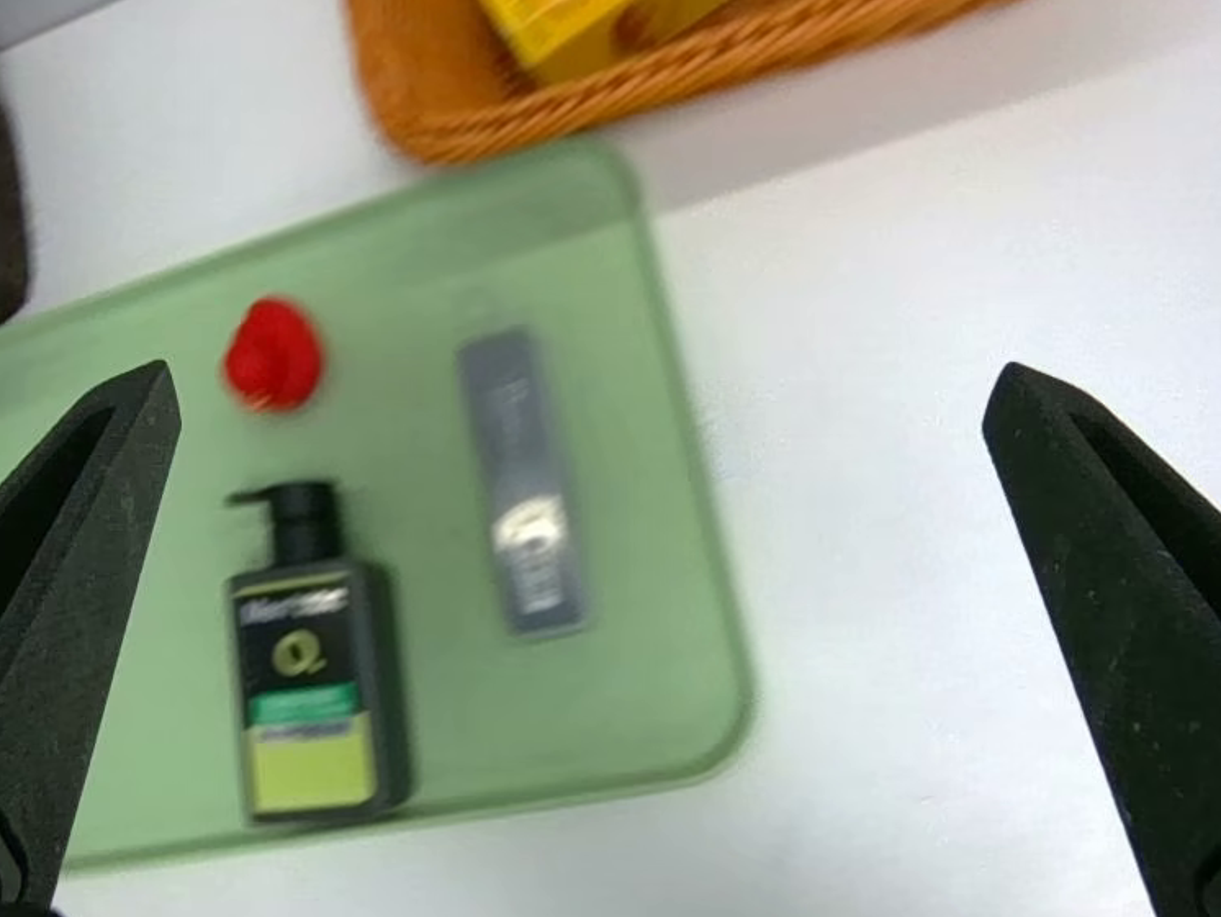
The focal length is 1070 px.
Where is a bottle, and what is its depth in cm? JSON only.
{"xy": [313, 619], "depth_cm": 42.7}
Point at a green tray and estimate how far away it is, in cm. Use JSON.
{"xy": [588, 714], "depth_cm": 42.0}
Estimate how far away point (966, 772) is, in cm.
37.4
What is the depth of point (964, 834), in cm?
37.2
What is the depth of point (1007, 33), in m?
0.411
